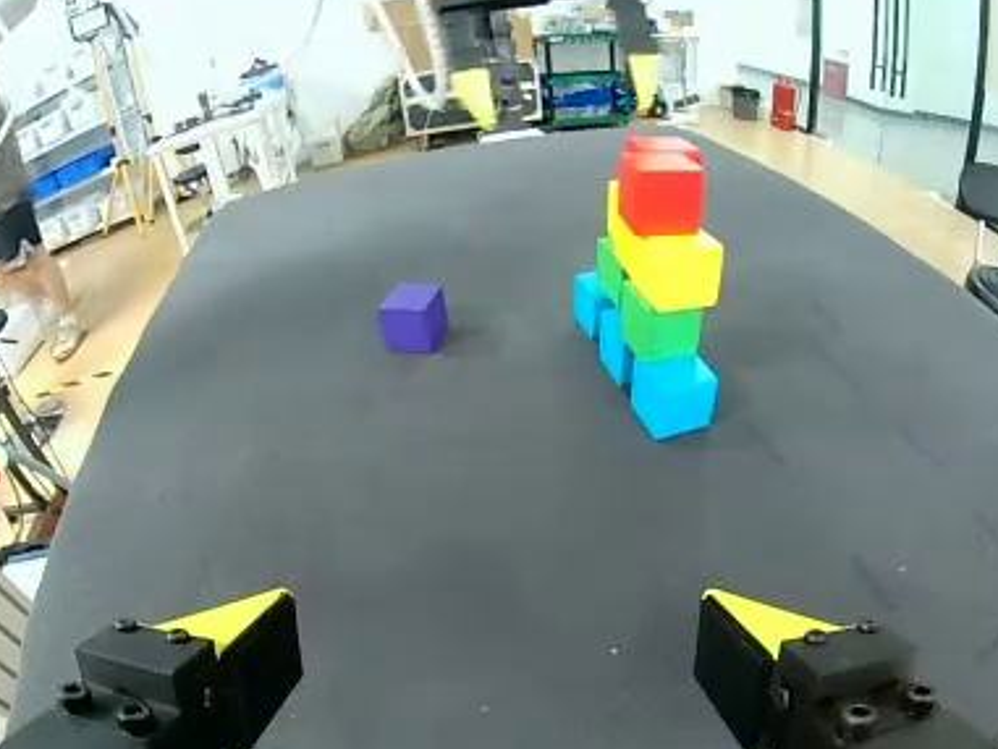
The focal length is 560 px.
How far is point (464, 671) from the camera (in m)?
0.176
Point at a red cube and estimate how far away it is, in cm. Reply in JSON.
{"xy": [661, 182], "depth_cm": 20.9}
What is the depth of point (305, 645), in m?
0.184
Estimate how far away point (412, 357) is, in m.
0.323
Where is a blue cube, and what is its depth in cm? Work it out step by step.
Location: (671, 396)
Endpoints: (671, 359), (678, 432)
Span in pixels = √((678 − 671)² + (432 − 359)²) = 73 px
Physical span ≈ 3.4 cm
Distance from the camera = focal length × physical span / span in pixels = 560 × 3.4 / 73 = 26.1 cm
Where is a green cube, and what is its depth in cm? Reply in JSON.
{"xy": [661, 333], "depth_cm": 24.0}
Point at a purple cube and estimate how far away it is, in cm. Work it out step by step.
Location: (415, 307)
Endpoints: (412, 284), (412, 352)
Span in pixels = 352 − 284 = 68 px
Physical span ≈ 4.1 cm
Distance from the camera = focal length × physical span / span in pixels = 560 × 4.1 / 68 = 33.8 cm
